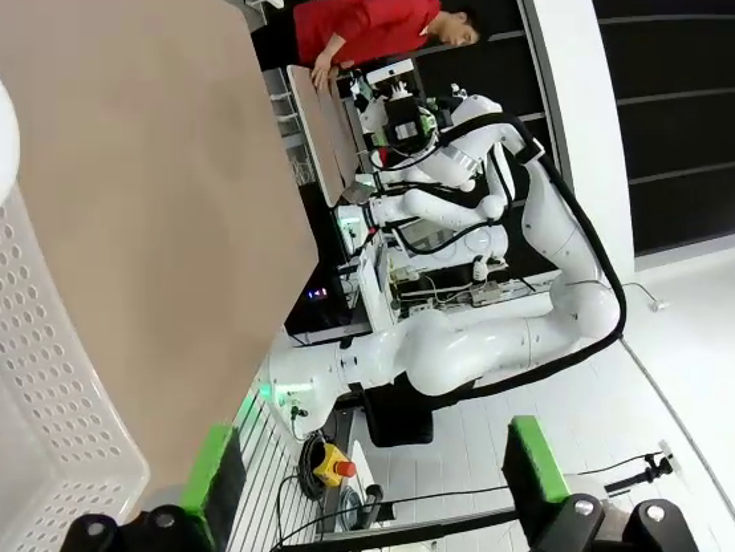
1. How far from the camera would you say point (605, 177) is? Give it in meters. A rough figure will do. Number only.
4.3
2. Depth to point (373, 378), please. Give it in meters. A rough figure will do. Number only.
0.9
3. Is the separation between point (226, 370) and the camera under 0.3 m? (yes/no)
No.
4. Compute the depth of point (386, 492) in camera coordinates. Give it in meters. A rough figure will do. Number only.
3.0
